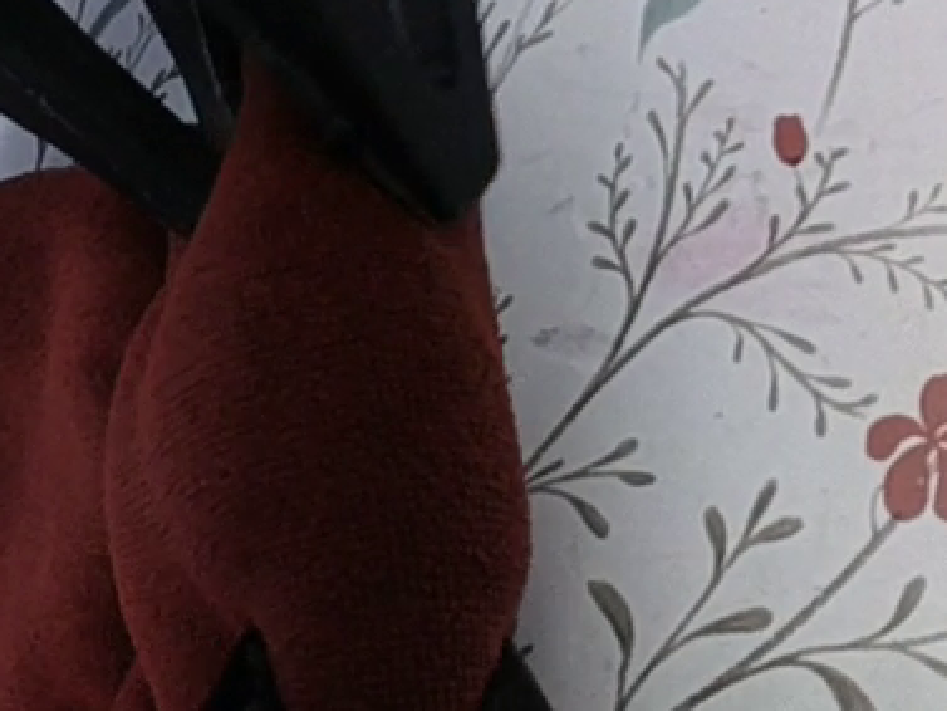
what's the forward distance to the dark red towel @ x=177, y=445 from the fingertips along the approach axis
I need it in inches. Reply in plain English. Moving straight along its axis, the tool tip reaches the level of the dark red towel @ x=177, y=445 after 0.2 in.
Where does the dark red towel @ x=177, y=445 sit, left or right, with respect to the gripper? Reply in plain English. In the photo, the dark red towel @ x=177, y=445 is found to the left of the gripper.
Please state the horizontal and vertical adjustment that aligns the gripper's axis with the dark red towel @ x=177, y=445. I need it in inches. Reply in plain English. The sideways and vertical offset from the gripper's axis to the dark red towel @ x=177, y=445 is 0.8 in left and 1.2 in up.
